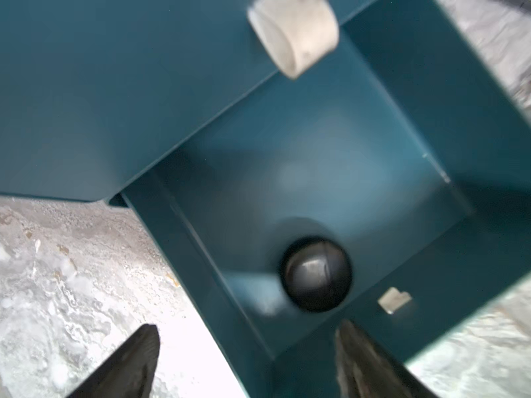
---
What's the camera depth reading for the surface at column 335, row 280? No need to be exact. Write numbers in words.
fifteen centimetres

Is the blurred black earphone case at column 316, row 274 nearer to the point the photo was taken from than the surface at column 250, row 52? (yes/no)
no

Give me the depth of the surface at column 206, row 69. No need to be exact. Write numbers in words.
seven centimetres

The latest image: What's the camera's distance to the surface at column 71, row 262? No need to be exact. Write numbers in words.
seventeen centimetres

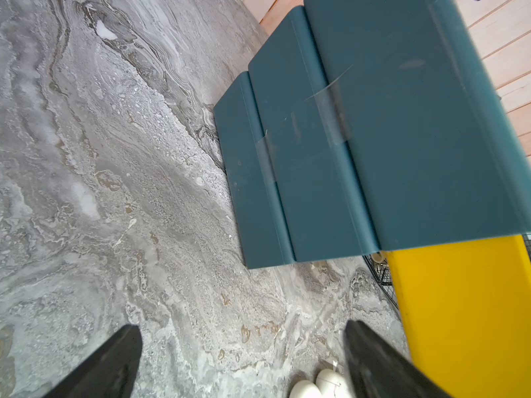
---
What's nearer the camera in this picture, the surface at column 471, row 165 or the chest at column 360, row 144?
the surface at column 471, row 165

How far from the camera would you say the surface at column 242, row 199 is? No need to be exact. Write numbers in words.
twenty-five centimetres

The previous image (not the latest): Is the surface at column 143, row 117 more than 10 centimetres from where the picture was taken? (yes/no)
no

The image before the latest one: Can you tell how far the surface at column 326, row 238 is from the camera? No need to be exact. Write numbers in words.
seventeen centimetres

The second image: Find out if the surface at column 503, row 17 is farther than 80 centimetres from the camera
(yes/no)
no

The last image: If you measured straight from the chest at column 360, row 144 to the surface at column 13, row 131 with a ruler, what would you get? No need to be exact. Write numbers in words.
twenty-six centimetres

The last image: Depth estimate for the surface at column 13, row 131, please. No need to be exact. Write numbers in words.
fifteen centimetres

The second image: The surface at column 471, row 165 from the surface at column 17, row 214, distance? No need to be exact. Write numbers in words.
twenty-eight centimetres

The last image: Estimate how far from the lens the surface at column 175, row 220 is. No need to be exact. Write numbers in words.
twenty-two centimetres

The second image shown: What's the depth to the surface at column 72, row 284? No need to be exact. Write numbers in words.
fifteen centimetres

